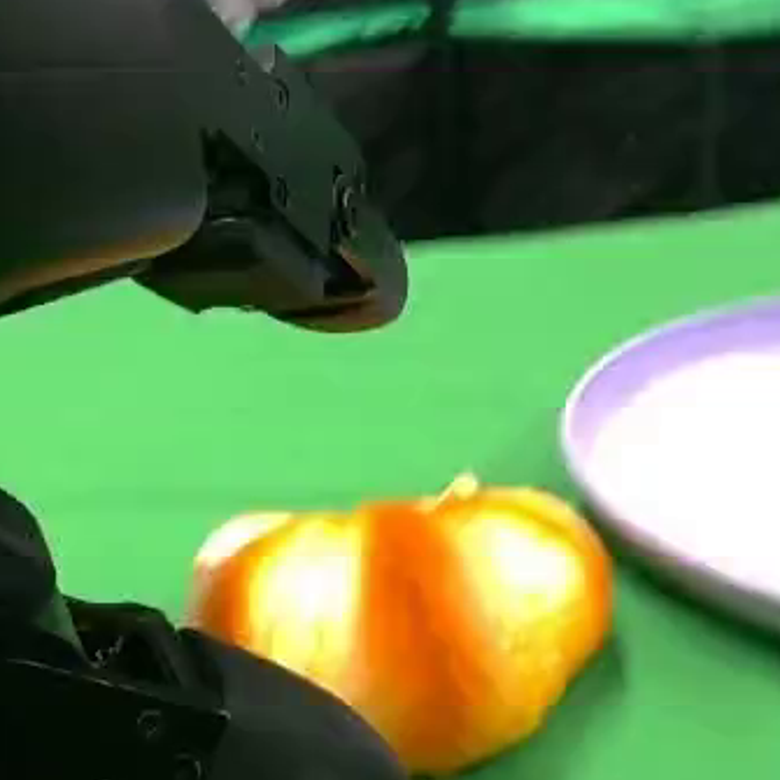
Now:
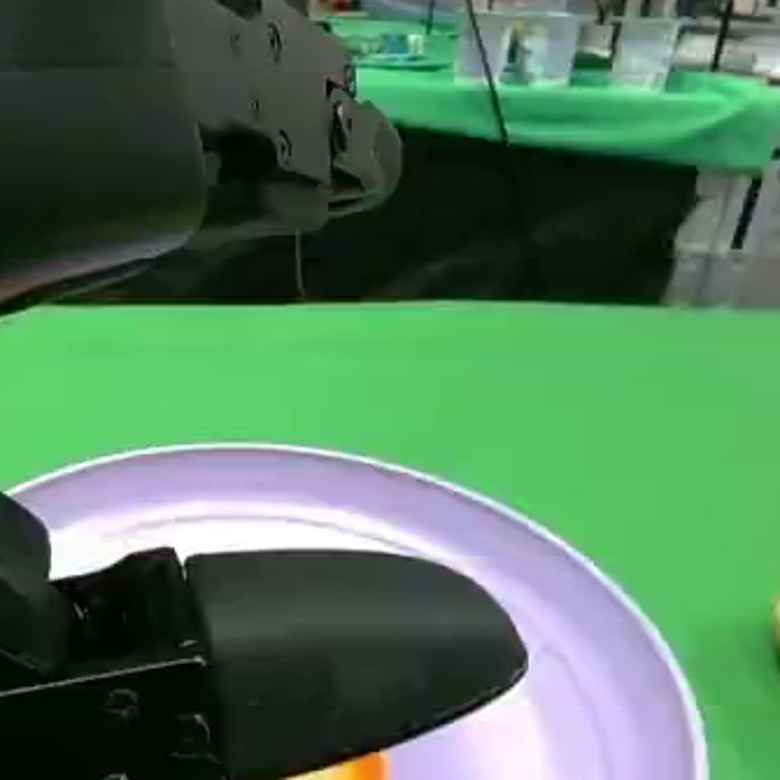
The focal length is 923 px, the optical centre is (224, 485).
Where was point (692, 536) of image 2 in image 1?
out of view
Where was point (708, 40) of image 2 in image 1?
out of view
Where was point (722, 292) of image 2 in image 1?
out of view
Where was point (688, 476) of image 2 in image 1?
out of view
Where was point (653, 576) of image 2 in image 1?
out of view
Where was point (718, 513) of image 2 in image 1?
out of view
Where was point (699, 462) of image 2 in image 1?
out of view
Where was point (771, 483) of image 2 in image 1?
out of view
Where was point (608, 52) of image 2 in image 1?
out of view
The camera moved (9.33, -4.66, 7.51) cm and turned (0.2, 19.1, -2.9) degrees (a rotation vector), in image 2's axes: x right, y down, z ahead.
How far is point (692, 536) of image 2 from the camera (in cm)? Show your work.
In image 1: out of view, so can't triangulate
Depth ≈ 31.4 cm
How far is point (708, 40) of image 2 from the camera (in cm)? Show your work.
In image 1: out of view, so can't triangulate
Depth ≈ 106.3 cm
